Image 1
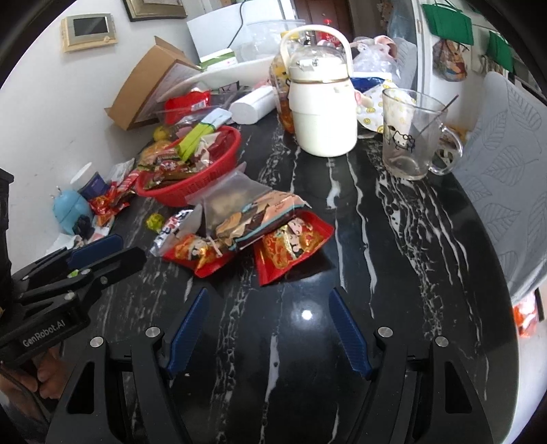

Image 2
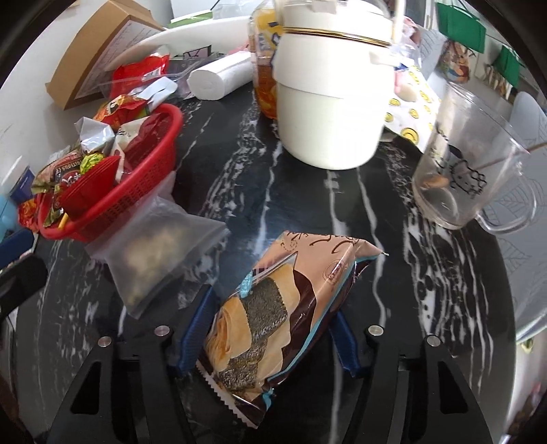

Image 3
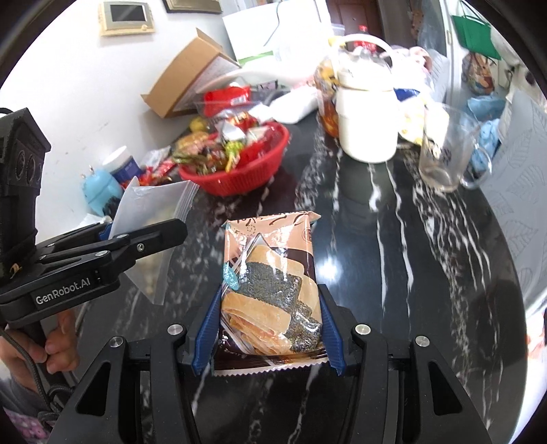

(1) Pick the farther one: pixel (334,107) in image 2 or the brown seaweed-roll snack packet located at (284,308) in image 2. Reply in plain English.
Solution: Farther: pixel (334,107) in image 2
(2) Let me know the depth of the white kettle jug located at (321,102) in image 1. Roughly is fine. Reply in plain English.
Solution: About 9 in.
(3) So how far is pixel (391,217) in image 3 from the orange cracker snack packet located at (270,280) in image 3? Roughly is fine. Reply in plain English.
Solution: roughly 7 in
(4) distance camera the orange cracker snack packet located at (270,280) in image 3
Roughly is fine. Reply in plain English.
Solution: 4 in, roughly.
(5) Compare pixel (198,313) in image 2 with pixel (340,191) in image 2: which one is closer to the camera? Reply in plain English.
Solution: That would be pixel (198,313) in image 2.
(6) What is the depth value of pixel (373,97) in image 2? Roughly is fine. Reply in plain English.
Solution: The camera is 4 in from pixel (373,97) in image 2.
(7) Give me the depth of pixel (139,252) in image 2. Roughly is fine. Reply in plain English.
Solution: It's roughly 4 in from the lens.
